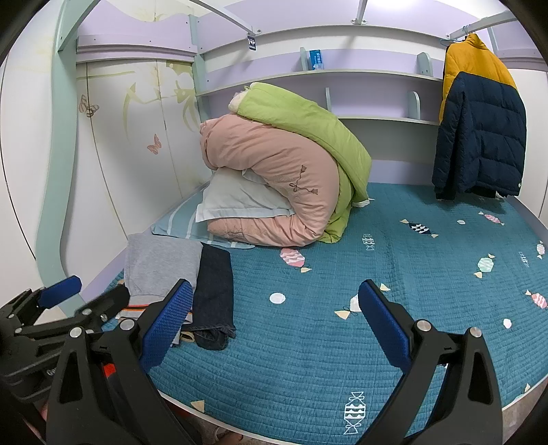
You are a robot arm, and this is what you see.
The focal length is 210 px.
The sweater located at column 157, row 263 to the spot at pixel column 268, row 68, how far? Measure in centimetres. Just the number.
108.1
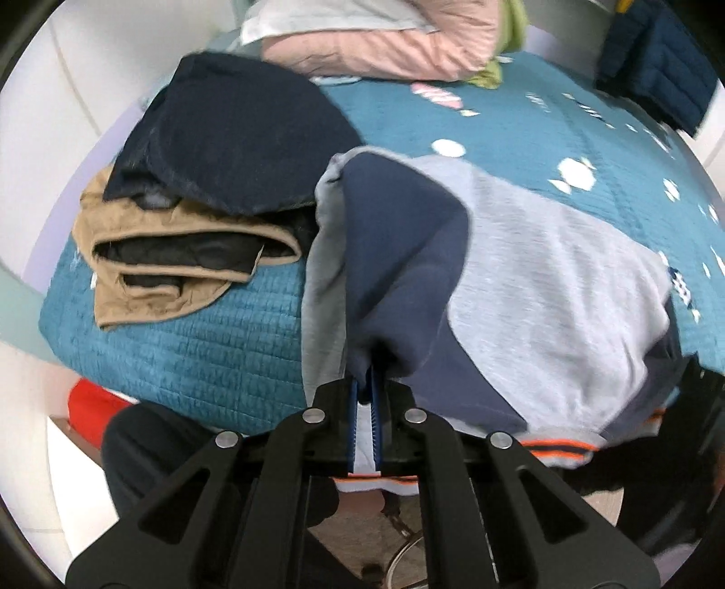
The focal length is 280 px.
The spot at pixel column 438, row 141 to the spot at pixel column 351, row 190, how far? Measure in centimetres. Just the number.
24.2
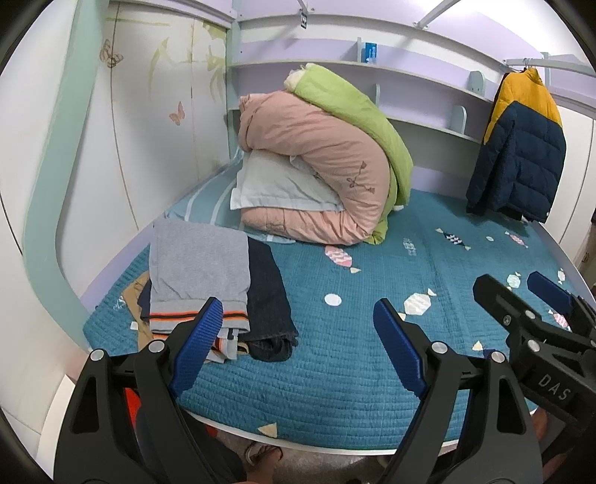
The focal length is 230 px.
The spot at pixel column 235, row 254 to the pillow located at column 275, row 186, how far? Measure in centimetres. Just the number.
28.9
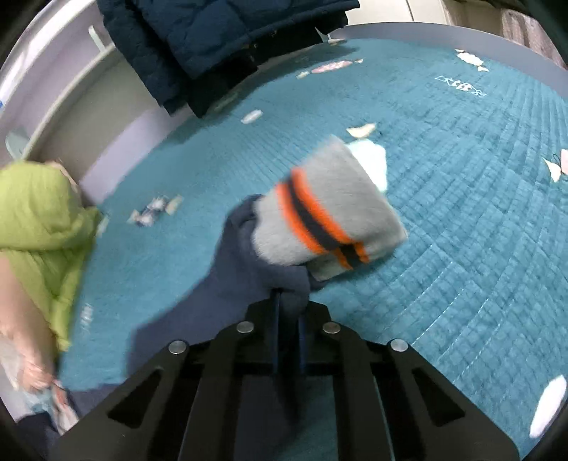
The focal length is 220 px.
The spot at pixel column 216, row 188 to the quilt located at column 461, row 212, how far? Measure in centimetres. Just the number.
27.9
